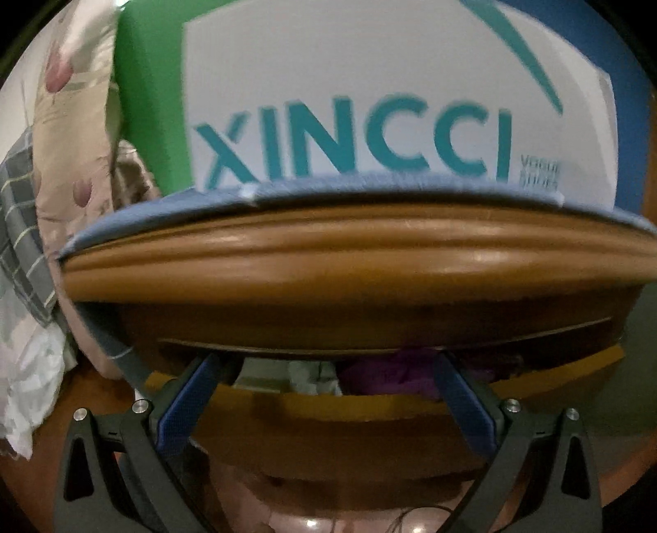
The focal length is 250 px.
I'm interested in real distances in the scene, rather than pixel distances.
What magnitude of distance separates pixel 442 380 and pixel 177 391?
109mm

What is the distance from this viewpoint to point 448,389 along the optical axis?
0.300 feet

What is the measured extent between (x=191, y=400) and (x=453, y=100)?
193 millimetres

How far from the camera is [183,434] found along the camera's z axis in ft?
0.223

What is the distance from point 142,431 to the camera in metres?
0.051

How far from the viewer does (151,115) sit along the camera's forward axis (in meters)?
0.478

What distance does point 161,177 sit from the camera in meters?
0.566

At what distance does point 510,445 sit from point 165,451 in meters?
0.102

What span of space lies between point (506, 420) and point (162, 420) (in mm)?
111

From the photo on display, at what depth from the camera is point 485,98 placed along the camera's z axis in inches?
3.84

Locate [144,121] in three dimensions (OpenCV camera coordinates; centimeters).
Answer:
(-53.3, -46.2, 48.5)

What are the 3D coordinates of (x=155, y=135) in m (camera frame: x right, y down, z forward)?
(-0.490, -0.409, 0.510)

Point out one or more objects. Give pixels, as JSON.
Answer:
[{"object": "wooden tabletop", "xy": [348, 263]}, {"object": "wooden drawer", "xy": [357, 404]}]

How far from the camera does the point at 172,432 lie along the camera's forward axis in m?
0.061

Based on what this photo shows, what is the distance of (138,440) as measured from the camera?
47 mm
